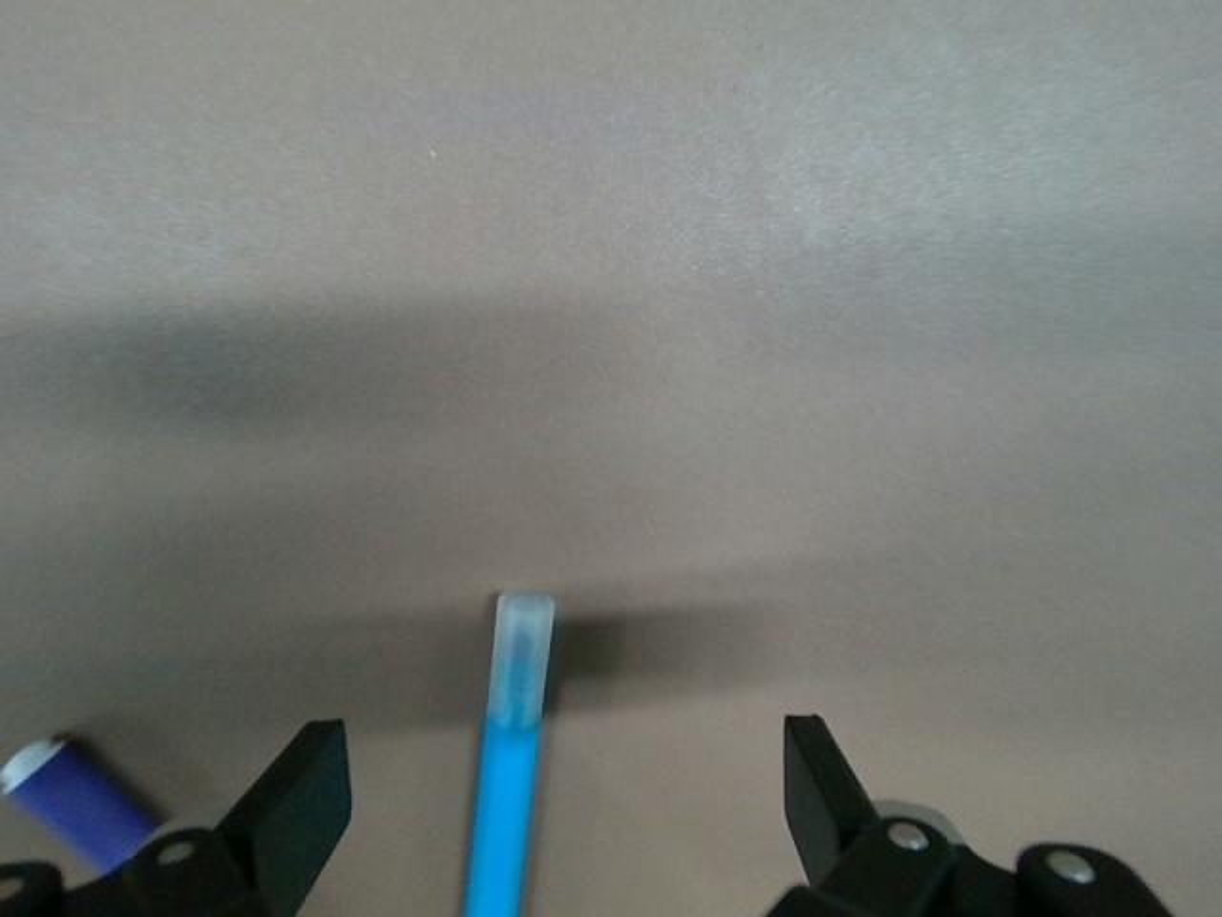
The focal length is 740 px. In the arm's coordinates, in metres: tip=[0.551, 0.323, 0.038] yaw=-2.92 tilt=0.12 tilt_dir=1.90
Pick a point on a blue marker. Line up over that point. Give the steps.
Blue marker: at (524, 616)
Spot straight below the gripper: (572, 643)
Error right in the picture: about -0.012 m
Error up in the picture: about 0.011 m
Picture right, in the arm's axes = (cos(yaw), sin(yaw)) = (cos(-2.92), sin(-2.92)) = (-0.976, -0.220)
Picture up, in the arm's axes = (-sin(yaw), cos(yaw)) = (0.220, -0.976)
Move = error right * picture right + error up * picture up = -0.012 * (-0.976, -0.220) + 0.011 * (0.220, -0.976) = (0.014, -0.008) m
Target = tip + move = (0.551, 0.323) + (0.014, -0.008) = (0.565, 0.315) m
Length of the move = sqrt(0.014^2 + (-0.008)^2) = 0.016 m
Lined up before the move (within 0.02 m)? 0.016 < 0.02, so yes
